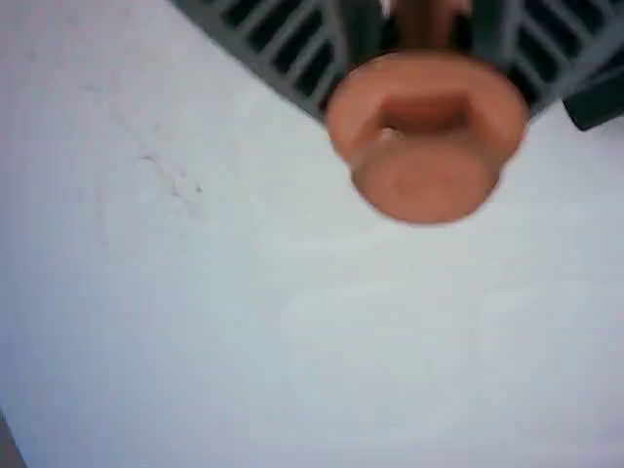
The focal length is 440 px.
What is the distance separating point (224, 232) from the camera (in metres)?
0.282

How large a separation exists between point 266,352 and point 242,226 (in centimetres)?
8.1

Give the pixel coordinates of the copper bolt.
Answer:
(424, 136)

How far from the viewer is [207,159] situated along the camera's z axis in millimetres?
295

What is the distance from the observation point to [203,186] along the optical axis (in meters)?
0.288

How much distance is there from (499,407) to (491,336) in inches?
1.78

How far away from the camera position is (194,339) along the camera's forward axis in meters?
0.254

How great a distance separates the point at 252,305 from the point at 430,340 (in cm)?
12.1

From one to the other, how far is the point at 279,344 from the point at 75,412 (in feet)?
0.366

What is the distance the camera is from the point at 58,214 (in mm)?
258

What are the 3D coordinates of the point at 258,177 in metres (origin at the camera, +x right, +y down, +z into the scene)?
(-0.036, -0.038, 0.301)

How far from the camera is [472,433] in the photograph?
0.279 meters

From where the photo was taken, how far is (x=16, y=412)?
219 millimetres

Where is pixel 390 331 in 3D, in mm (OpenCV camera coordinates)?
(52, 63, 288)

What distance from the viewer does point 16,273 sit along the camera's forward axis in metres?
0.241
